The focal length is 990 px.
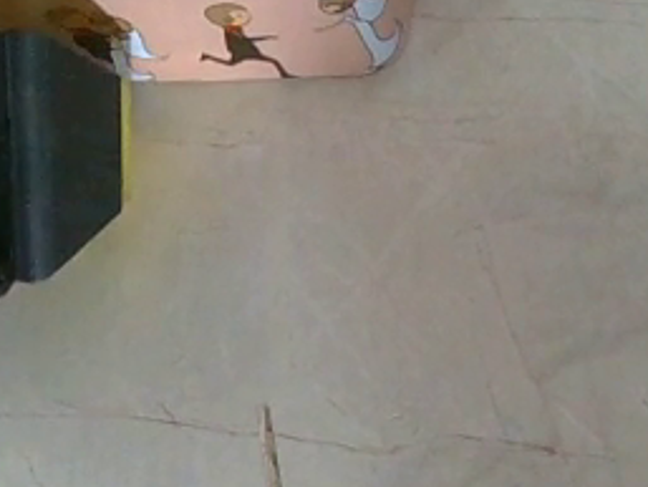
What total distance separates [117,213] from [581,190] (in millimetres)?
119

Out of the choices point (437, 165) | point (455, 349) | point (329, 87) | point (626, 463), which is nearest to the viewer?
point (626, 463)

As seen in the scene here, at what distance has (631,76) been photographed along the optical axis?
0.247m

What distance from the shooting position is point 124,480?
253mm

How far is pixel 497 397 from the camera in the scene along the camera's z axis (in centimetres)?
22.7

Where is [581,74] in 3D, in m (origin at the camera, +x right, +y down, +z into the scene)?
(0.065, -0.042, 0.252)

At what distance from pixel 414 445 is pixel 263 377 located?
0.044 metres

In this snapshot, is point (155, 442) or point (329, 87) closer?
point (155, 442)

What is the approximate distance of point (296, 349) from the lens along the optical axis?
25.0cm

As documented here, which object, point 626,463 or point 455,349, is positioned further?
point 455,349

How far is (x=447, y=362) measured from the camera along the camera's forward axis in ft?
0.769

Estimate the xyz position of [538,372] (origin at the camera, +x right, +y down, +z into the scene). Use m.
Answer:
(0.049, 0.030, 0.226)

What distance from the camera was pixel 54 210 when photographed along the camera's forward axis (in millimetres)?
234

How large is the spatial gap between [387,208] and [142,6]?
82 mm

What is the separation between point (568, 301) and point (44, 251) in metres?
0.124

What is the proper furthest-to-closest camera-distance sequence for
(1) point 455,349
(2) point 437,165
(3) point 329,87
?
1. (3) point 329,87
2. (2) point 437,165
3. (1) point 455,349

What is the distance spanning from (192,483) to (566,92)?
13.6 cm

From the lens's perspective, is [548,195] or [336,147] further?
[336,147]

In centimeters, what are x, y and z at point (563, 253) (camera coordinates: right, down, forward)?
(5.6, 0.3, 23.5)

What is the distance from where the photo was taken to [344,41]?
10.22 inches

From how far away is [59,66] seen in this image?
0.756 feet

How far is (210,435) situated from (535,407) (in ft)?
0.268

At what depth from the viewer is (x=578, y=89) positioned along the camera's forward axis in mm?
251
